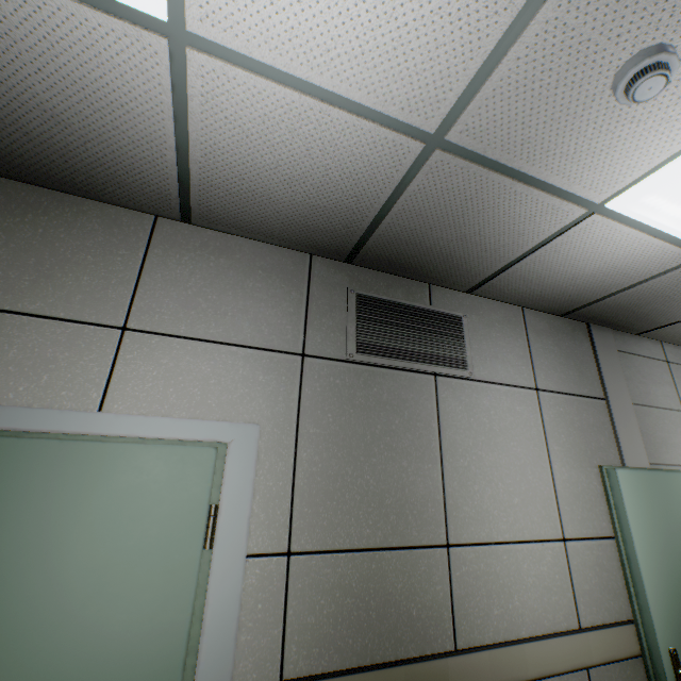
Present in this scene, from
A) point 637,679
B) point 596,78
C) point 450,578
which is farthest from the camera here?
point 637,679

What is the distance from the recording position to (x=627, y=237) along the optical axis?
198 centimetres

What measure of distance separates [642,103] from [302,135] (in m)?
1.30

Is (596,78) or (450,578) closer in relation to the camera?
(596,78)

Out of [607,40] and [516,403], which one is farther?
[516,403]

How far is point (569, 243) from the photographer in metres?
2.04

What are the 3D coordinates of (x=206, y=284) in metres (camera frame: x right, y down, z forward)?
(-0.75, -0.31, 1.91)

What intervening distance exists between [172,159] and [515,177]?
160 cm

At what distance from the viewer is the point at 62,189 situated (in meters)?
1.76

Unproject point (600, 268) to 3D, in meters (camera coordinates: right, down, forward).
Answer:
(1.74, -0.48, 2.27)

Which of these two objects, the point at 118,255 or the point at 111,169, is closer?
the point at 111,169

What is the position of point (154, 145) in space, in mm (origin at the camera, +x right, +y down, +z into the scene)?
(-816, -858, 1496)

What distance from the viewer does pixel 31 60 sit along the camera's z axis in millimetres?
1194

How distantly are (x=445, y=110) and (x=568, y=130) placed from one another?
0.52m

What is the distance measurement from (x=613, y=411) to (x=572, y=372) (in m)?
0.45

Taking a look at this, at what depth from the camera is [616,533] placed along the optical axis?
2.17m

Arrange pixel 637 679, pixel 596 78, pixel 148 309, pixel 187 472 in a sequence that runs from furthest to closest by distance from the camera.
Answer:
pixel 637 679 → pixel 148 309 → pixel 187 472 → pixel 596 78

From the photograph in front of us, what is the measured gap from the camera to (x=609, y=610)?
7.16 feet

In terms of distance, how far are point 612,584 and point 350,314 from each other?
2491 millimetres

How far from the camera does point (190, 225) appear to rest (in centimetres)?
200

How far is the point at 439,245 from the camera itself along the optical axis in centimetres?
209

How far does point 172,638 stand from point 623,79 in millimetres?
2656

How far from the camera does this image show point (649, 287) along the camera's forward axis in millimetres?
2479
